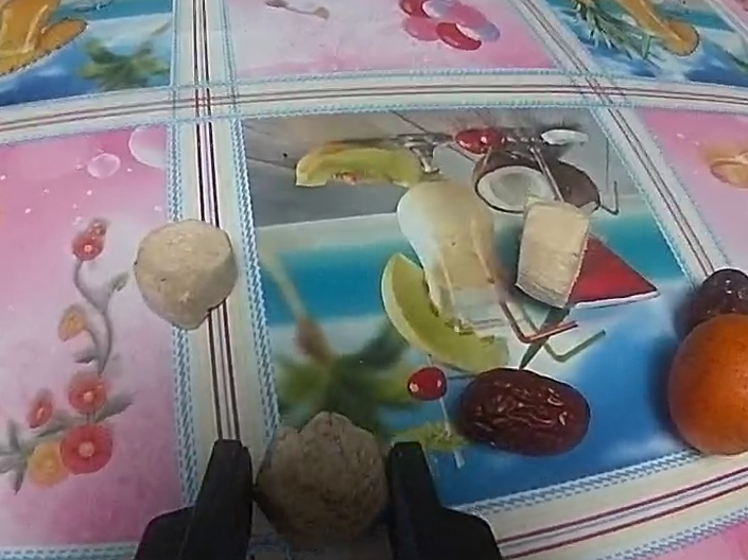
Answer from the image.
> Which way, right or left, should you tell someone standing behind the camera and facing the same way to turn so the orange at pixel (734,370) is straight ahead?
right
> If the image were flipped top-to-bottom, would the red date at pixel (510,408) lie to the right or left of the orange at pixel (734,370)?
left
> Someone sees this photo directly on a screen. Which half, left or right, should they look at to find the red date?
right
